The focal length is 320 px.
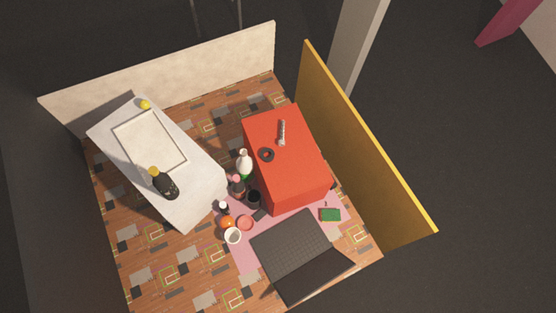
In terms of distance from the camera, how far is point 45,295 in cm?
82.9

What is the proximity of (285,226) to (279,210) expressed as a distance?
0.098 m

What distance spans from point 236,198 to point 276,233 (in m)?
0.239

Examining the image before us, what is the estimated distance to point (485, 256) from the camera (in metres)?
2.213

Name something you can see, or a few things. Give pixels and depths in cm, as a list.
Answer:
- laptop (299,257): 140.7 cm
- ball (144,104): 131.8 cm
- tray (151,145): 128.3 cm

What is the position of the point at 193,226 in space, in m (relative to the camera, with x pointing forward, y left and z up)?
(1.450, 0.378, -0.317)

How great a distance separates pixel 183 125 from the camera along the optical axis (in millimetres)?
1660

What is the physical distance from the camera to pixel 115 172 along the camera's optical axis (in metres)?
1.539

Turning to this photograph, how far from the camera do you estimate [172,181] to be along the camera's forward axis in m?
1.111

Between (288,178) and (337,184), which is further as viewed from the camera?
(337,184)

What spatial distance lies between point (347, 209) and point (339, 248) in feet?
0.607

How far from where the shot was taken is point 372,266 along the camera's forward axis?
2152 mm

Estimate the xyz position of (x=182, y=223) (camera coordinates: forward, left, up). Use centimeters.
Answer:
(130.7, 38.9, -27.3)

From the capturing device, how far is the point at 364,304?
2.053m

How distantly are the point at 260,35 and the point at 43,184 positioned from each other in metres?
1.086

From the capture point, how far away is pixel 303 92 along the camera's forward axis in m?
2.089

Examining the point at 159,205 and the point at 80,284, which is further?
the point at 159,205

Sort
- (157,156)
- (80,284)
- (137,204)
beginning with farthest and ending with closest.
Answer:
(137,204), (157,156), (80,284)
